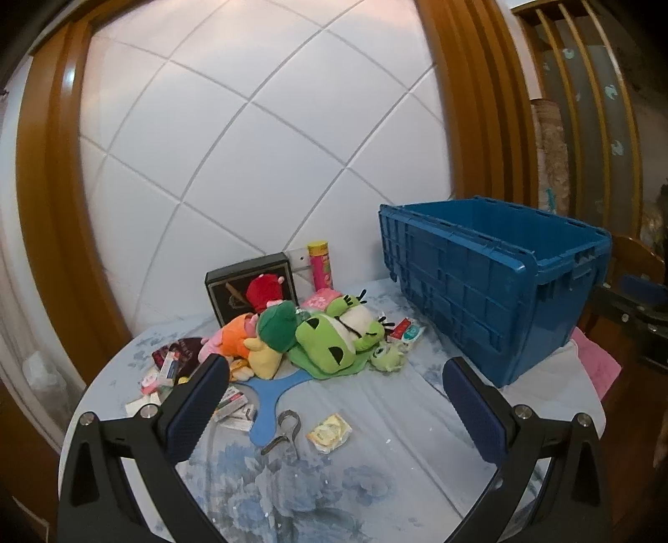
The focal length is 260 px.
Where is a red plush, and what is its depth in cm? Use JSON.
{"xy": [265, 289], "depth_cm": 72.4}
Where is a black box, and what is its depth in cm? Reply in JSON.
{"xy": [226, 285], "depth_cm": 73.9}
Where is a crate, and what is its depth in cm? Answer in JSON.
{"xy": [504, 277], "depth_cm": 31.4}
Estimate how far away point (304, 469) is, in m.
0.347
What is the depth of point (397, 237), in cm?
66.9
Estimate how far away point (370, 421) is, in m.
0.427
